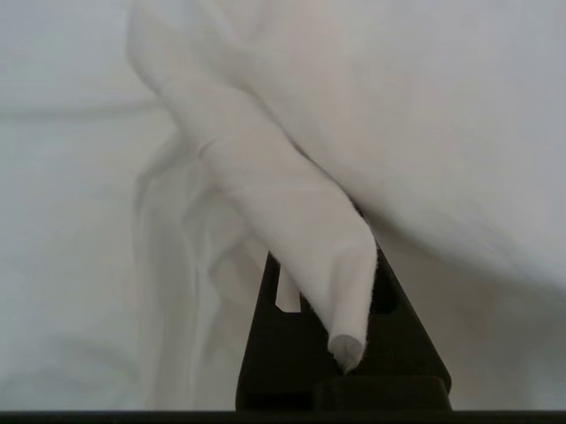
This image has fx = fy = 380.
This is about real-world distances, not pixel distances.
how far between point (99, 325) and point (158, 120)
Straight line: 4.7 inches.
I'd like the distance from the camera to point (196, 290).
Roughly 7.8 inches from the viewpoint.
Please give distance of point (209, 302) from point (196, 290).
About 0.4 inches, straight-line.
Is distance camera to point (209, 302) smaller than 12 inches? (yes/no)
Yes.
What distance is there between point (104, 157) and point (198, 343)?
Around 4.5 inches.
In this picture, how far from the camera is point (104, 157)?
Roughly 8.4 inches from the viewpoint.
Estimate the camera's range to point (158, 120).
Close to 8.9 inches.
